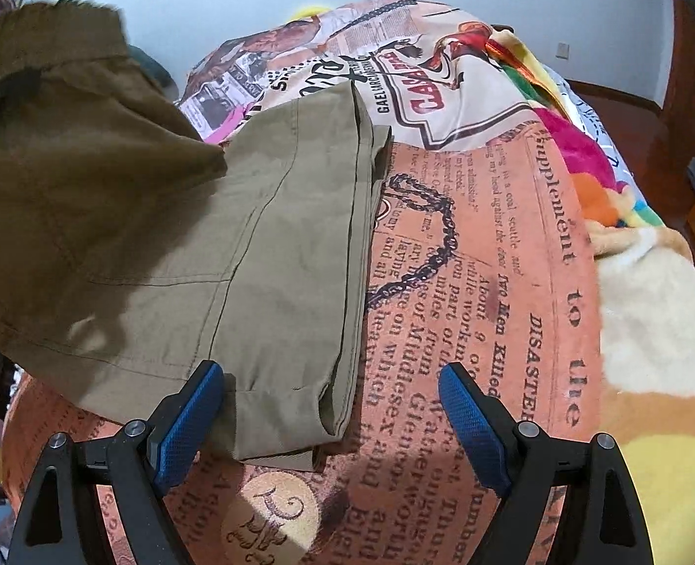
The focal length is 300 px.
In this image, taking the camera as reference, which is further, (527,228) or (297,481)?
(527,228)

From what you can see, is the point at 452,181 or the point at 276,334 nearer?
the point at 276,334

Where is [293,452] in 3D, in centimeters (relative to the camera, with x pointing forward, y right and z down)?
(9.3, -1.8, 5.9)

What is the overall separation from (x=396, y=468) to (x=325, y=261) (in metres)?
0.098

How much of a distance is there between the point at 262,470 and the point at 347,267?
98mm

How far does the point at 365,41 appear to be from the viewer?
444mm

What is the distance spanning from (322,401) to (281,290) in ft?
0.181

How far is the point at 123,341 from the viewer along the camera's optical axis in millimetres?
119

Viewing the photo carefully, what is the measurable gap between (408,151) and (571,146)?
0.559ft

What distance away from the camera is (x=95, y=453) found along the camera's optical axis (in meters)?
0.051

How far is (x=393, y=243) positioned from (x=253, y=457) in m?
0.136

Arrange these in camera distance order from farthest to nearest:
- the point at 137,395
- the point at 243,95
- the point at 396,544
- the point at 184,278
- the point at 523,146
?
the point at 243,95 > the point at 523,146 > the point at 184,278 > the point at 137,395 > the point at 396,544

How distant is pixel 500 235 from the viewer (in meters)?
0.199

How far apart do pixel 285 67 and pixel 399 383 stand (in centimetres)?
65.3

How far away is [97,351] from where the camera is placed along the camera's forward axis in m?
0.113

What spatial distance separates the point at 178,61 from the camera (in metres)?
1.116

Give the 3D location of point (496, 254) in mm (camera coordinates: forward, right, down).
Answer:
(183, 99, -19)

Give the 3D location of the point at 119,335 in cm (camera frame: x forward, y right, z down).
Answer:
(12.0, -11.6, 2.6)

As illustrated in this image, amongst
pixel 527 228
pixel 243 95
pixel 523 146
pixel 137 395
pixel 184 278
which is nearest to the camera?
pixel 137 395

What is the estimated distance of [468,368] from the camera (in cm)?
12.8

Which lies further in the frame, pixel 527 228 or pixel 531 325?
pixel 527 228

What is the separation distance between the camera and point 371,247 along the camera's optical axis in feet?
0.565

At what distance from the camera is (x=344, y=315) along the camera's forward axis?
130mm
